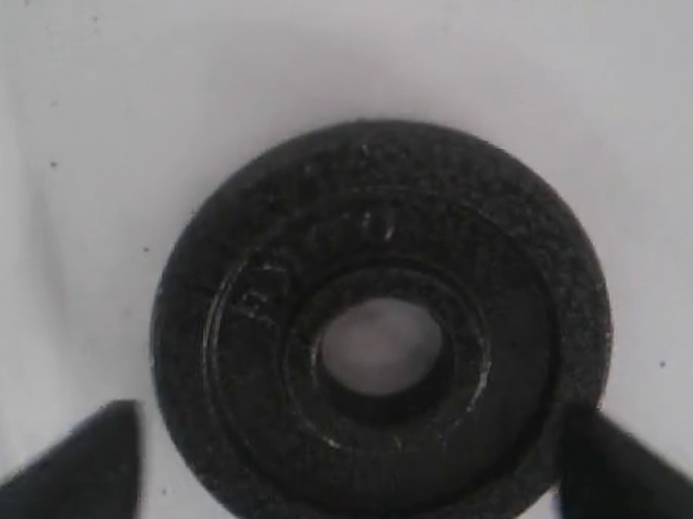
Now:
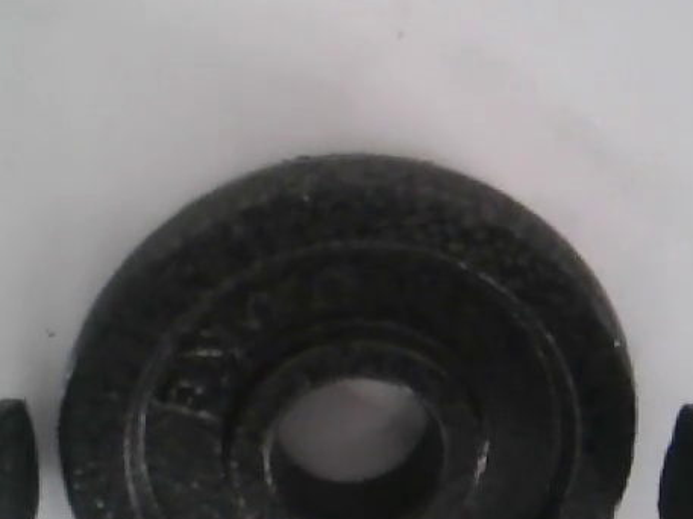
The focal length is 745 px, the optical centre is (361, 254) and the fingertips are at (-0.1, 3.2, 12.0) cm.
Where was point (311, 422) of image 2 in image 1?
[348, 341]
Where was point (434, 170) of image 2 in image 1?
[464, 136]
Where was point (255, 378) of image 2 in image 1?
[309, 292]
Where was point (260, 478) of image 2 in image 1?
[306, 373]
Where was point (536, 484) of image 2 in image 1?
[524, 396]
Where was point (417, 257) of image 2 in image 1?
[446, 203]
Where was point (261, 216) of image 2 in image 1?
[329, 159]
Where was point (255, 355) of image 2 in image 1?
[311, 274]
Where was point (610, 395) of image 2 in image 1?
[590, 328]
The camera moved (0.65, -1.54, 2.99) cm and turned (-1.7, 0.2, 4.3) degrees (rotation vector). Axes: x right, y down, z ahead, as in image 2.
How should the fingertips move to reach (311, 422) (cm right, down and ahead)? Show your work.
In image 1: (348, 341)
Lens distortion: small
With the camera's turn undone = (348, 341) rotated by (1.7, -0.2, -4.3) degrees = (351, 320)
Parallax in y = 320 - 422 = -102 px
Pixels from centre = 320 - 254 = 66 px
Depth = (focal length × move down - pixels from centre × move ahead) / parallax = (745 × (-1.54) - 66 × 2.99) / (-102) = (-1147.3 - 197.34) / (-102) = -1344.64 / (-102) = 13.2 cm
Right of the camera = (x - centre x) × depth / focal length = (311 - 361) × 13.2 / 745 = -0.9 cm
Down from the camera = (y - centre y) × depth / focal length = (422 - 254) × 13.2 / 745 = 3.0 cm
From the fingertips = (right, down, depth) - fingertips = (-0.9, 3.0, 13.2) - (-0.1, 3.2, 12.0) = (-0.8, -0.2, 1.2) cm
Would closing now pinch that exact spot? maybe
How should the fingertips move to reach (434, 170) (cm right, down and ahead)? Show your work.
In image 1: (464, 136)
Lens distortion: small
With the camera's turn undone = (464, 136) rotated by (1.7, -0.2, -4.3) degrees = (452, 106)
Parallax in y = 106 - 170 = -64 px
Pixels from centre = 106 - 254 = -148 px
Depth = (focal length × move down - pixels from centre × move ahead) / parallax = (745 × (-1.54) - (-148) × 2.99) / (-64) = (-1147.3 - (-442.52)) / (-64) = -704.78 / (-64) = 11.0 cm
Right of the camera = (x - centre x) × depth / focal length = (434 - 361) × 11.0 / 745 = 1.1 cm
Down from the camera = (y - centre y) × depth / focal length = (170 - 254) × 11.0 / 745 = -1.2 cm
From the fingertips = (right, down, depth) - fingertips = (1.1, -1.2, 11.0) - (-0.1, 3.2, 12.0) = (1.2, -4.4, -1.0) cm
Would closing now pinch that exact spot? no
